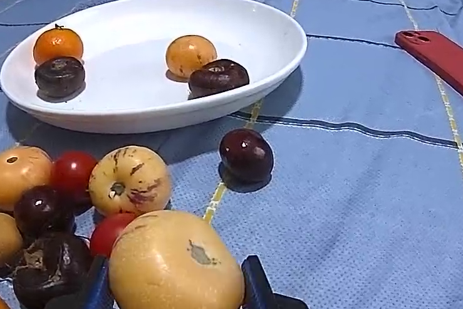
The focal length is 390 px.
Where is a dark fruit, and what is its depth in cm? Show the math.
Pixel: (247, 155)
Edge pixels: (246, 128), (246, 182)
Size in the image = 182 - 128 = 54 px
Physical size: about 2.9 cm
Distance = focal length * physical size / size in the image = 390 * 2.9 / 54 = 20.9 cm
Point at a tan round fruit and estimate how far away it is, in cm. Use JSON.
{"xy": [177, 285], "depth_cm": 9.7}
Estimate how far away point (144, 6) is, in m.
0.398
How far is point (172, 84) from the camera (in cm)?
29.3
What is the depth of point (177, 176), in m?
0.227
